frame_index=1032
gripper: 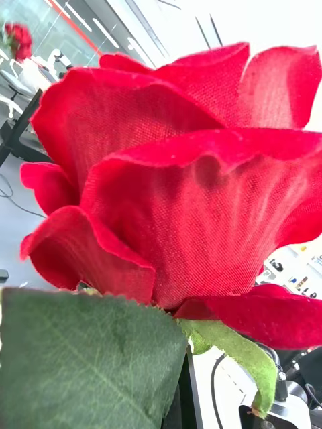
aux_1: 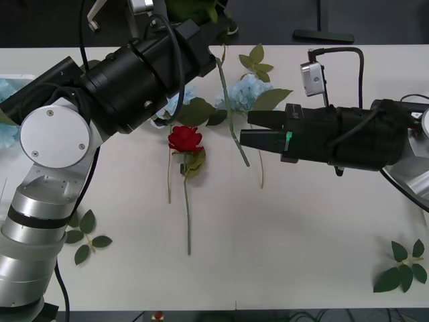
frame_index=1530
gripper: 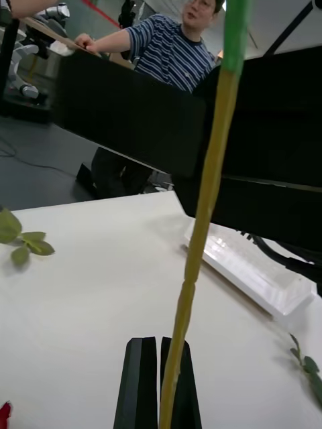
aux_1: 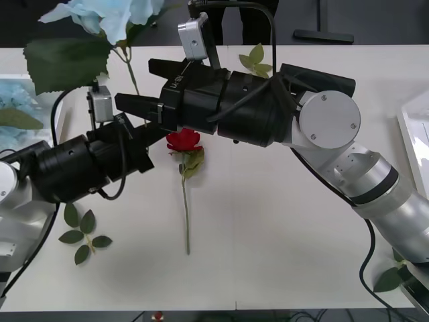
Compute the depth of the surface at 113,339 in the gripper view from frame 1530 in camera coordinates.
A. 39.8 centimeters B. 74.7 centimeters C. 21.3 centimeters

A

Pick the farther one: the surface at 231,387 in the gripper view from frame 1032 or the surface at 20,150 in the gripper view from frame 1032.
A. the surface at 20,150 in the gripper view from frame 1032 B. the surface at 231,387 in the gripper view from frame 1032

A

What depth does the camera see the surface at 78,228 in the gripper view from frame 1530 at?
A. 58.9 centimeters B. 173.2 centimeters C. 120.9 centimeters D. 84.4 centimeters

A

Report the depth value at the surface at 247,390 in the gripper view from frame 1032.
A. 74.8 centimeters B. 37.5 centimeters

A

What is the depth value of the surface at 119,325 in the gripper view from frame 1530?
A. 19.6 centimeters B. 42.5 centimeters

B

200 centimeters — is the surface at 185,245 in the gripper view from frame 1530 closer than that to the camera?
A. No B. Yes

B

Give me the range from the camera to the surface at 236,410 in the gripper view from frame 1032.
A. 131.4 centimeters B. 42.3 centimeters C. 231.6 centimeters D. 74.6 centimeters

D

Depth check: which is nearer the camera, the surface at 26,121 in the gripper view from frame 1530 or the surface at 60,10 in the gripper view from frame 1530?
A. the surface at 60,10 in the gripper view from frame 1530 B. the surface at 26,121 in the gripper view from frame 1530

A

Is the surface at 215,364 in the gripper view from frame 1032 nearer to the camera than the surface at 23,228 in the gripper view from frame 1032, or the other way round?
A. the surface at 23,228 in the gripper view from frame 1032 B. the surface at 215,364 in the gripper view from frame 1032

B

